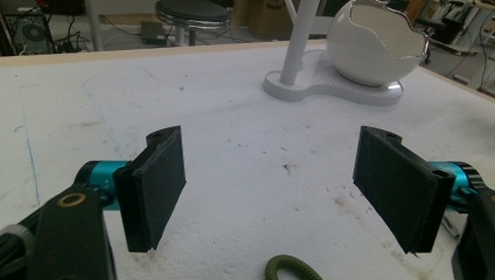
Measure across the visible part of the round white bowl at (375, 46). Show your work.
True span: about 12.4 cm
Edges: (332, 24), (415, 66)
Span in pixels = sqrt((415 - 332)^2 + (66 - 24)^2) = 93 px
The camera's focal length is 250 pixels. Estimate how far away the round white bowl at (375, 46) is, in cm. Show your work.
Distance from the camera = focal length * true span / span in pixels = 250 * 12.4 / 93 = 33.3 cm
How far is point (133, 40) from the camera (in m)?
1.94
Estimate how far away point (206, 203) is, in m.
0.18
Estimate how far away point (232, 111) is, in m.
0.28
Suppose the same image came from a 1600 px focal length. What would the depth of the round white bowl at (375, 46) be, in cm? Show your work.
Distance from the camera = focal length * true span / span in pixels = 1600 * 12.4 / 93 = 213.3 cm
